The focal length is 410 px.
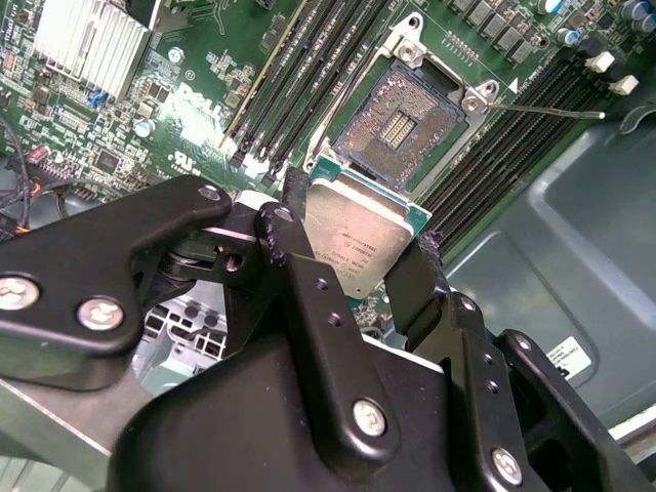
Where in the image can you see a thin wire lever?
(548,110)

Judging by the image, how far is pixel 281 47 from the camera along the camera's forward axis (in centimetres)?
20.9

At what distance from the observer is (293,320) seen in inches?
3.09

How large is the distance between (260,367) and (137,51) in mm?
199

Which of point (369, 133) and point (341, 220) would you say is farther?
point (369, 133)

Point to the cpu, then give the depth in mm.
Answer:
(359, 237), 146 mm

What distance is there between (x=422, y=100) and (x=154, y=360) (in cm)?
20.9

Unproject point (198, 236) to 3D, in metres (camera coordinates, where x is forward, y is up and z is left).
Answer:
(0.100, 0.002, 0.032)

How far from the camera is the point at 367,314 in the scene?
307 millimetres

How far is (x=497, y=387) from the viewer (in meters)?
0.087

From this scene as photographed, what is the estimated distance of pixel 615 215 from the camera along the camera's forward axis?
0.198m

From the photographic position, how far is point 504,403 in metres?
0.084

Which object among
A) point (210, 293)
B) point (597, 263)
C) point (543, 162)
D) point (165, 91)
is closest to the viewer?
point (597, 263)

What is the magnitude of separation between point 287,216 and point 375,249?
0.047m

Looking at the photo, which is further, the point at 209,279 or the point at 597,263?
the point at 597,263

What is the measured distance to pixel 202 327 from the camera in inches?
12.07

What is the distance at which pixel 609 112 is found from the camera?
22.8cm

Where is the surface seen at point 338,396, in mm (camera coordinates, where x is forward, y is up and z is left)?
(62, -23, -2)
